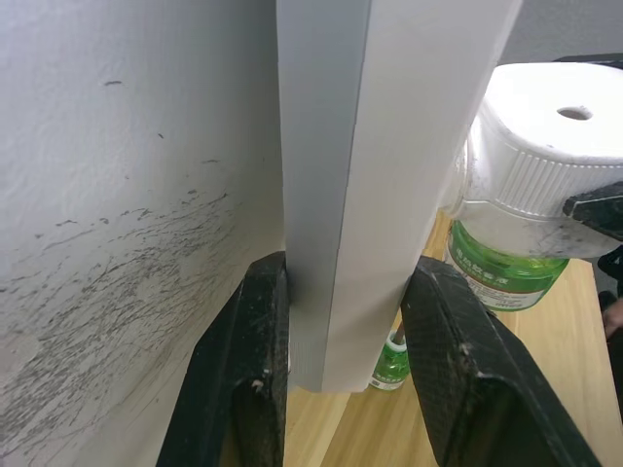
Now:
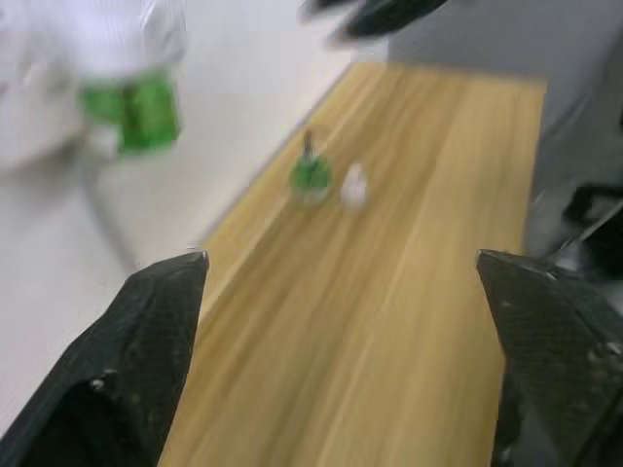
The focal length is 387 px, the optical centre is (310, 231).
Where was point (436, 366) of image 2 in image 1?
out of view
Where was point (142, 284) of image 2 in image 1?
on the gripper
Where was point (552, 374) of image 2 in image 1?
on the gripper
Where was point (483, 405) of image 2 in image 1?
out of view
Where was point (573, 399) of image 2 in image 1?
on the gripper
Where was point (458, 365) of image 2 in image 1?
out of view
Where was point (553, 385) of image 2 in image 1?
on the gripper
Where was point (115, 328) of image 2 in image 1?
on the gripper
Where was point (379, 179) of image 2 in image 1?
hidden
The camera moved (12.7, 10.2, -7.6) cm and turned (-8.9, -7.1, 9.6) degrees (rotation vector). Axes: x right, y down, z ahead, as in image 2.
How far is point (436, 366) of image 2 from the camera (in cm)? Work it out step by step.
Same point in image 1: out of view, so can't triangulate
Depth by eye ≈ 29.7 cm
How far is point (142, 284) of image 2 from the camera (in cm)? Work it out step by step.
Same point in image 1: it moves with the camera, so can't triangulate
Depth by eye ≈ 7.3 cm
